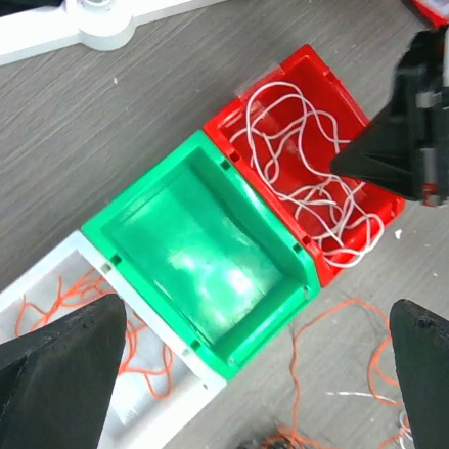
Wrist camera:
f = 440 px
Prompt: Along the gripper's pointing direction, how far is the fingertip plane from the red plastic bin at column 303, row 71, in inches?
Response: The red plastic bin at column 303, row 71: 11in.

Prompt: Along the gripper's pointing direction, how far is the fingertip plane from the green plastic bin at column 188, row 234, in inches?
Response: The green plastic bin at column 188, row 234: 8in.

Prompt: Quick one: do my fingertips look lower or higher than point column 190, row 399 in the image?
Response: In the image, the fingertips appear higher than point column 190, row 399.

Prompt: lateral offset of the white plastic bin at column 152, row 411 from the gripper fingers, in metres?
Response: 0.10m left or so.

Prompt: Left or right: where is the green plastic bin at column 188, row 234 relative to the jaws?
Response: Left, I think.

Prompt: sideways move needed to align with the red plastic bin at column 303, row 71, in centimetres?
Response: 4cm right to line up with the red plastic bin at column 303, row 71.

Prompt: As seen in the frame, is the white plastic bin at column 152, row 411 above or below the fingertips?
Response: In the frame, the white plastic bin at column 152, row 411 is below the fingertips.

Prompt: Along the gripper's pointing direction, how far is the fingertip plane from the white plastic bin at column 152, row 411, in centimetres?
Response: The white plastic bin at column 152, row 411: 6cm.

